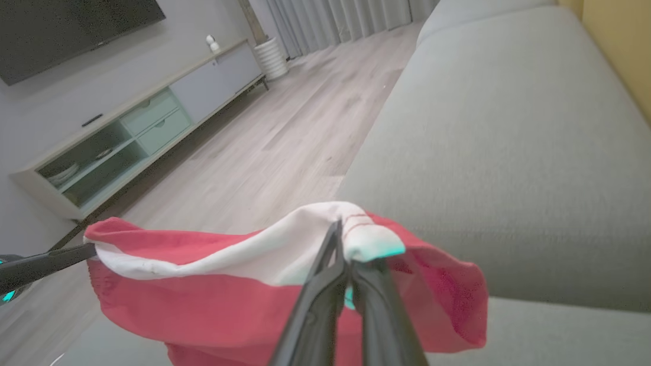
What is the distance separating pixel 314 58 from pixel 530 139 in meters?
3.399

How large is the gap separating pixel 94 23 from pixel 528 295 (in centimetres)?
282.4

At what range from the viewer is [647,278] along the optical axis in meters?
0.322

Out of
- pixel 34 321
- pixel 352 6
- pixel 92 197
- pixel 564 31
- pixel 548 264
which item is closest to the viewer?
pixel 548 264

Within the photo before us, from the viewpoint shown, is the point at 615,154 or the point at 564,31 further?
the point at 564,31

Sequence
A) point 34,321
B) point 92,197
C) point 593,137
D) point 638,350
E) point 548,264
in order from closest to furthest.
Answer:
point 638,350 → point 548,264 → point 593,137 → point 34,321 → point 92,197

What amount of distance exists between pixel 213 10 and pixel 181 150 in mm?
1509

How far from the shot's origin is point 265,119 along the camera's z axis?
7.881 ft

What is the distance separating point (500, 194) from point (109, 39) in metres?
2.705

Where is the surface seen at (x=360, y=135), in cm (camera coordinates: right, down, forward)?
(18.9, -25.3, 156.1)

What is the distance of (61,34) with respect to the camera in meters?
1.942

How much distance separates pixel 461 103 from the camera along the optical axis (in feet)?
2.129

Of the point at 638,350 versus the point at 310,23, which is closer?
the point at 638,350

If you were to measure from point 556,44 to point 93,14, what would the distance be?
2.685 meters

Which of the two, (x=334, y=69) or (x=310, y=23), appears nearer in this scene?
(x=334, y=69)

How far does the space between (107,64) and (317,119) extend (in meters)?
1.625

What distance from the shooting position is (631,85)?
22.14 inches

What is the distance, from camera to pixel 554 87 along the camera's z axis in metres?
0.571

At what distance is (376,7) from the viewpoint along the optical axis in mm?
3293

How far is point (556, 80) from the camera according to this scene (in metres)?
0.589

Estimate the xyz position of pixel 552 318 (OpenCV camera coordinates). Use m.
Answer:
(0.227, 0.135, 0.261)

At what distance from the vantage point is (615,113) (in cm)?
46.4

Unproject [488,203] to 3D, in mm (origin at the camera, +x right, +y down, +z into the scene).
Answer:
(245, 30, 421)
